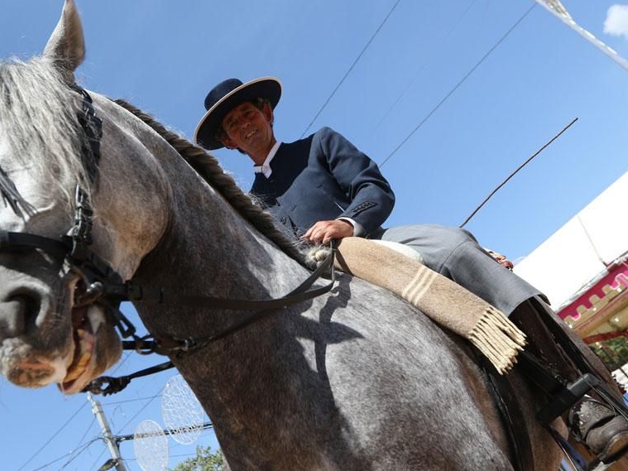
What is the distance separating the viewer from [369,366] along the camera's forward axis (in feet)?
7.71

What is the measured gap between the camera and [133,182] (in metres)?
2.15

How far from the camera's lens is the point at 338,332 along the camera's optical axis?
2450 mm

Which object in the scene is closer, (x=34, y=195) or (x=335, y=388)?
(x=34, y=195)

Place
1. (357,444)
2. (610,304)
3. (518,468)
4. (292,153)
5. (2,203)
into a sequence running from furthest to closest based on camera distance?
(610,304)
(292,153)
(518,468)
(357,444)
(2,203)

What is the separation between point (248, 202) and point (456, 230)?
1288 mm

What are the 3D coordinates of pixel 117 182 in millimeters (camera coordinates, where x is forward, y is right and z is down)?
(2066, -676, -182)

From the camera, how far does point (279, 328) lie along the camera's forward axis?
94.4 inches

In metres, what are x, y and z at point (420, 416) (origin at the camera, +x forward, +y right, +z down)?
(2.30, 0.39, 0.67)

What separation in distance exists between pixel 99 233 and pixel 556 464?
2.69m

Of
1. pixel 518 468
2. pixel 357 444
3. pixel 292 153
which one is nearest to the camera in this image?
pixel 357 444

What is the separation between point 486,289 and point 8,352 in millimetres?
2360

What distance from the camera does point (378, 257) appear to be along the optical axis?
3.04m

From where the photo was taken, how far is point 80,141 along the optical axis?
1.99 metres

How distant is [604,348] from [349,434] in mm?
25033

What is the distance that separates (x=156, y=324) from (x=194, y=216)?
1.53ft

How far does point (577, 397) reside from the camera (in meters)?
3.02

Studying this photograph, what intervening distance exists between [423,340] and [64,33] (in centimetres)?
196

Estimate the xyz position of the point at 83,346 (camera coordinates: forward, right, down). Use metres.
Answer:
(1.78, -0.68, 0.33)

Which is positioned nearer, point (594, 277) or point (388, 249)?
point (388, 249)

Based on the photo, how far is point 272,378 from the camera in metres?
2.27

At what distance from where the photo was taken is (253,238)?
2.74 meters

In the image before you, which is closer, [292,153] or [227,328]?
[227,328]
